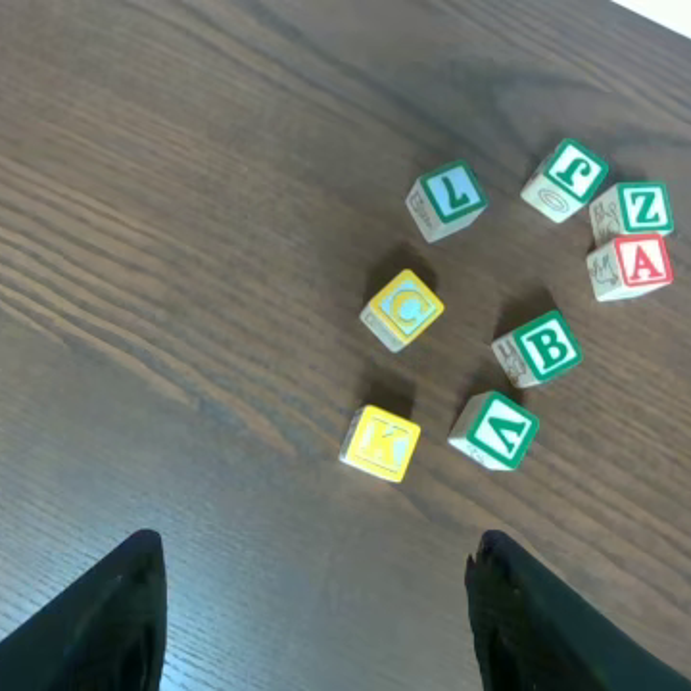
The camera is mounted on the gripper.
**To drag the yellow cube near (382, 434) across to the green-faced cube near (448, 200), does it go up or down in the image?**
up

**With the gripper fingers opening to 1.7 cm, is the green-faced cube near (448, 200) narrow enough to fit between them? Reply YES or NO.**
NO

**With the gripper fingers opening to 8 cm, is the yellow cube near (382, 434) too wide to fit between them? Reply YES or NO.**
NO

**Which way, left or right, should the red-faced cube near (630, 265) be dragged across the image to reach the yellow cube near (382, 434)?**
left

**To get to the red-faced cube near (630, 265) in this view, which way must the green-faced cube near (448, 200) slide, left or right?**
right

